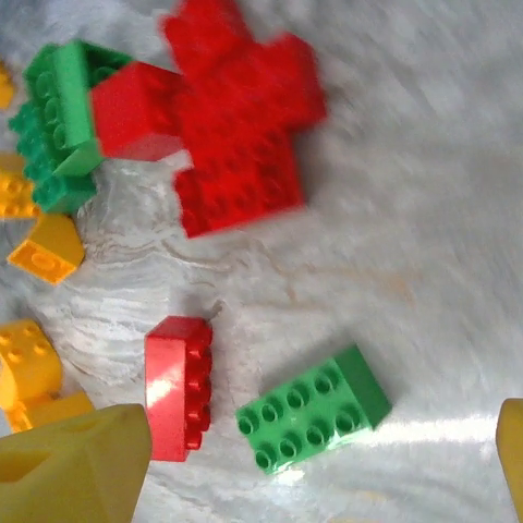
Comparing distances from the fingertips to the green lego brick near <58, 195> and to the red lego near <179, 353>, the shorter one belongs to the red lego.
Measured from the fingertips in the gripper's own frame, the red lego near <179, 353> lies 65 mm left, 49 mm down and 88 mm forward.
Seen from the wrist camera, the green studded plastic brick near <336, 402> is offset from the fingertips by 6 mm right.
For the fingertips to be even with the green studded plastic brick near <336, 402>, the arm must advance 56 mm.
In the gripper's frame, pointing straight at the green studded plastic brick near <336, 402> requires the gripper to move down.
